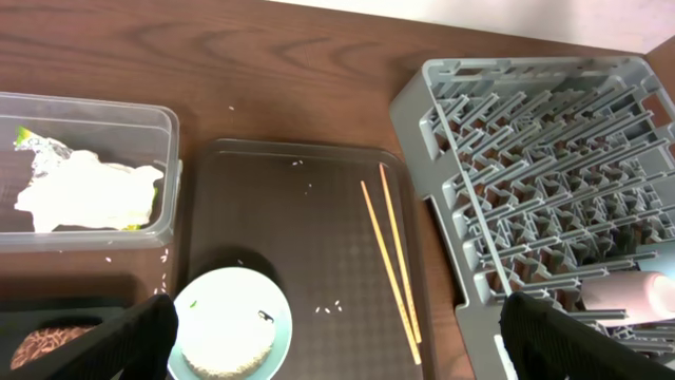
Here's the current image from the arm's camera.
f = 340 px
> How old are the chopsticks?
I can't tell their age from a photo.
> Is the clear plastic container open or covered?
It's open, with no lid on top.
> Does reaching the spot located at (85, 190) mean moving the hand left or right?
Left.
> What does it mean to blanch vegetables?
Boil briefly, then cool in ice water.
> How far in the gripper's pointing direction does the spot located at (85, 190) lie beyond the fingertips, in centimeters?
23.6 cm.
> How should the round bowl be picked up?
Grip it by the rim and keep it level so nothing spills out.
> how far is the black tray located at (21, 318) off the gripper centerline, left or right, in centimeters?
Left by 30.1 cm.
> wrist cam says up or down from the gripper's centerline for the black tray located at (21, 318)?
Down.
